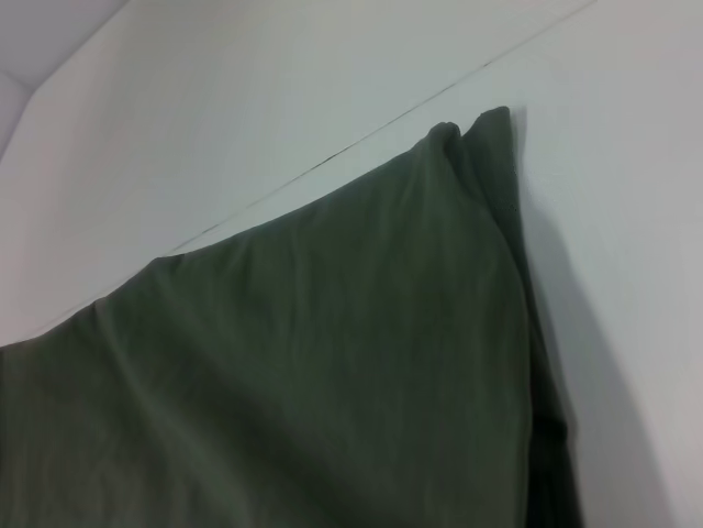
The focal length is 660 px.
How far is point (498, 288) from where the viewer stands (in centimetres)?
27.1

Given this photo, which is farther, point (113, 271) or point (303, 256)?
point (113, 271)

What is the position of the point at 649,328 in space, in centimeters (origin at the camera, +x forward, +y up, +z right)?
(23.1, -2.1, 10.0)

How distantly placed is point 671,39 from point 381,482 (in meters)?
0.222

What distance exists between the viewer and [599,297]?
249 millimetres

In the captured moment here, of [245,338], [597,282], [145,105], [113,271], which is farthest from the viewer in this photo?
[145,105]

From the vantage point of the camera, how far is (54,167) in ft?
2.710

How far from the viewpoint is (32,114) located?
1.053 m

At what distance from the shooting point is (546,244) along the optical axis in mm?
277

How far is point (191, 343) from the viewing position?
0.397 meters

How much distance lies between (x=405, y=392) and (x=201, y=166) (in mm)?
333

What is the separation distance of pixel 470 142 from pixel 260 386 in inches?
6.35

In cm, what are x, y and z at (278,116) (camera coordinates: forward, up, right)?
(50.0, 11.3, -5.9)

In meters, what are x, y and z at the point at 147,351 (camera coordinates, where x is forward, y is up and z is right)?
(0.421, -0.053, -0.132)

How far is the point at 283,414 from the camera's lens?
32.0 cm

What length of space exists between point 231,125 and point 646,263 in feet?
1.265

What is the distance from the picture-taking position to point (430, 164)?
0.337 metres

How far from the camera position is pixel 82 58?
3.346ft

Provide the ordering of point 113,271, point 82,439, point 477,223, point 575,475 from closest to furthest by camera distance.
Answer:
point 575,475, point 477,223, point 82,439, point 113,271

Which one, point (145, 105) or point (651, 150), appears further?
point (145, 105)

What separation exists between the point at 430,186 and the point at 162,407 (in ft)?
0.644

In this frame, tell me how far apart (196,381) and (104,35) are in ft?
2.626

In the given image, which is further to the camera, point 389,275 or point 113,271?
point 113,271
